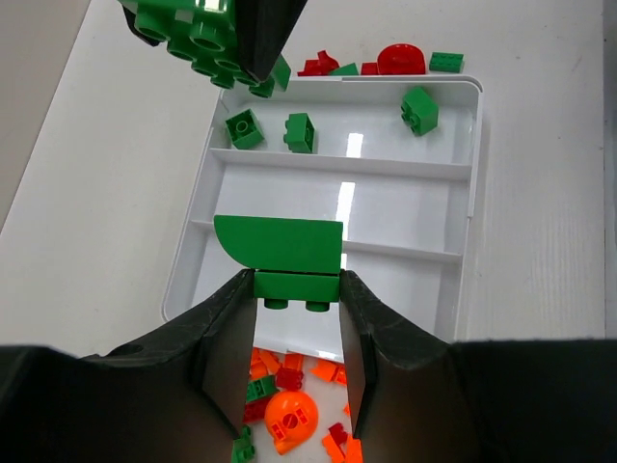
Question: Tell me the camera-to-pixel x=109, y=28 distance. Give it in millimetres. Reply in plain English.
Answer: Close to 562 mm.

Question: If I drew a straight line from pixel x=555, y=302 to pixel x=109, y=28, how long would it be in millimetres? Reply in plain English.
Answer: They're about 675 mm apart.

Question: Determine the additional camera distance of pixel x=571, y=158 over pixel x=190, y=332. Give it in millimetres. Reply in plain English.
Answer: Estimated 254 mm.

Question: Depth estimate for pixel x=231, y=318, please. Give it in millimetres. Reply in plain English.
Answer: About 101 mm from the camera.

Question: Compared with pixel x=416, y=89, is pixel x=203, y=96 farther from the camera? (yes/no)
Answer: Yes

